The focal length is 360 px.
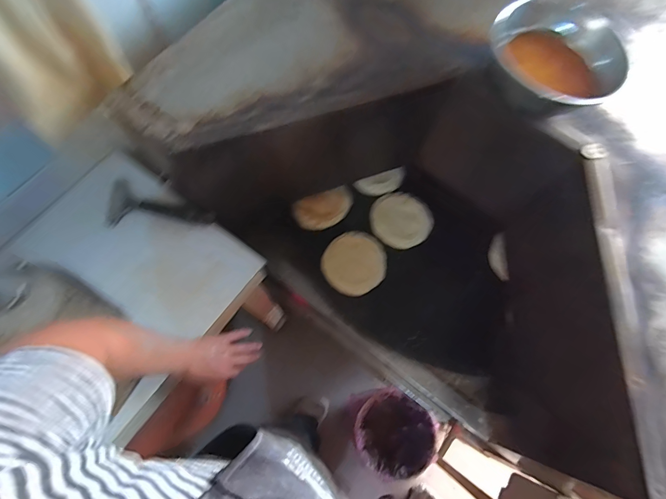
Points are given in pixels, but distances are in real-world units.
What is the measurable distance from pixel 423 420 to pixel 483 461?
48.8 centimetres

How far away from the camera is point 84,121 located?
593 mm

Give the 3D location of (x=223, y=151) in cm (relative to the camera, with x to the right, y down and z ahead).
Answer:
(-15.7, -14.0, 51.3)

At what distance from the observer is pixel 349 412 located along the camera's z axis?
1230mm

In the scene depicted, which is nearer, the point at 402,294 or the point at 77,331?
the point at 77,331

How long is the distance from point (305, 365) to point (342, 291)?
641 mm

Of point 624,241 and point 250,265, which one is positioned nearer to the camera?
point 624,241

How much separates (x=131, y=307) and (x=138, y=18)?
0.503m

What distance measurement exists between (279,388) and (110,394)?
1.087m

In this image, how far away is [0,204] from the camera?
1.940ft

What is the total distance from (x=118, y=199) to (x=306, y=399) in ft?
2.951

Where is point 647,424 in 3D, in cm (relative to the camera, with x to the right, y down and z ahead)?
(35.6, 19.8, 40.3)

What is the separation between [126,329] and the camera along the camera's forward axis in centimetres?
41.9

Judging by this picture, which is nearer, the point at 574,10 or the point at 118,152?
the point at 574,10

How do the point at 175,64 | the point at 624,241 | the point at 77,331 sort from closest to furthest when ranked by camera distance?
the point at 77,331
the point at 624,241
the point at 175,64

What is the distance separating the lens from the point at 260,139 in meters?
0.528

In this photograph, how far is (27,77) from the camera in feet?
1.562

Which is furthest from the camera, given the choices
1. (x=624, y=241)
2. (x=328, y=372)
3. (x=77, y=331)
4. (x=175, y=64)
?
(x=328, y=372)

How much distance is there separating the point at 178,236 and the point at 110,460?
0.475m

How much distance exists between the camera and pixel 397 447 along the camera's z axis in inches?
44.21

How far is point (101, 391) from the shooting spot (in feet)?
0.920

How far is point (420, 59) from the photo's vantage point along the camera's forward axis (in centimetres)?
56.5

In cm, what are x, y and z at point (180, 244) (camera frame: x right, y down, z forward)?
(-28.1, -1.0, 65.8)
